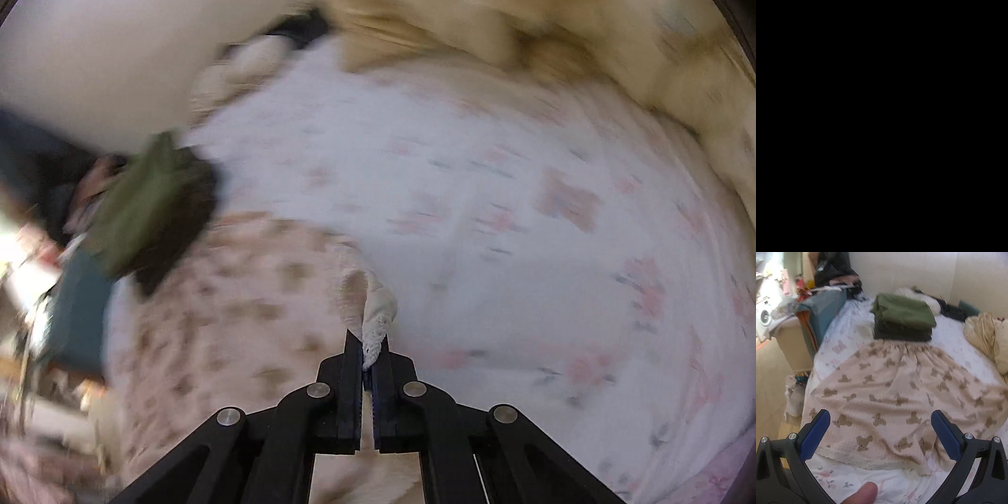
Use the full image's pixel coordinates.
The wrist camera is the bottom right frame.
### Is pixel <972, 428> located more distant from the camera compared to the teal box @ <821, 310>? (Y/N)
N

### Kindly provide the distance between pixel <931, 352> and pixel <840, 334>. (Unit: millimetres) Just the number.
410

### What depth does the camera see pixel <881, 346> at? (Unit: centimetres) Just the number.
46.4

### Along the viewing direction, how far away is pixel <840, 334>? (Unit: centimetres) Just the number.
48.6

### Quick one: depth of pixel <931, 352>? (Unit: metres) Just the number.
0.483

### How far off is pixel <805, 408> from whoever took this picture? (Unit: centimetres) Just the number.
25.7

